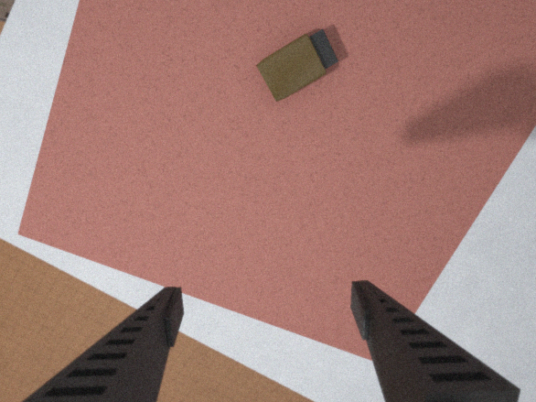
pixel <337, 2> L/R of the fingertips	Right.
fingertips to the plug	16.0 centimetres.
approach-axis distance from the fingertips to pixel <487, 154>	14.4 centimetres.
